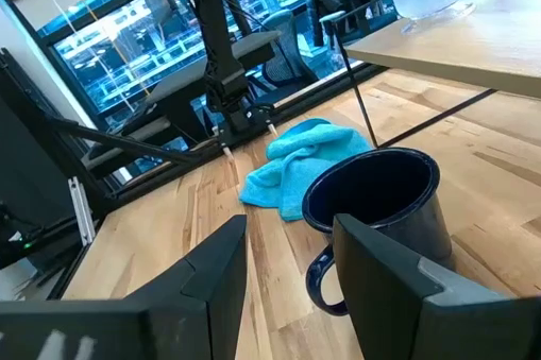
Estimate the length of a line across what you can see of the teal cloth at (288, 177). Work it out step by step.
Real span ≈ 16.2 cm
Endpoints: (260, 206), (339, 127)
Span in the image = sqrt((339 - 260)^2 + (206 - 127)^2) = 112 px
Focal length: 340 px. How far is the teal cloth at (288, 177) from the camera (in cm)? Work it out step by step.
Distance = focal length * real span / span in the image = 340 * 16.2 / 112 = 49.2 cm
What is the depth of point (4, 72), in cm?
64.9
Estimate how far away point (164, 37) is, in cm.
349.4
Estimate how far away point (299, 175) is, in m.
0.461
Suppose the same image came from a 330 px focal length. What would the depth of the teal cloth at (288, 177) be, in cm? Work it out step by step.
Distance = focal length * real span / span in the image = 330 * 16.2 / 112 = 47.7 cm
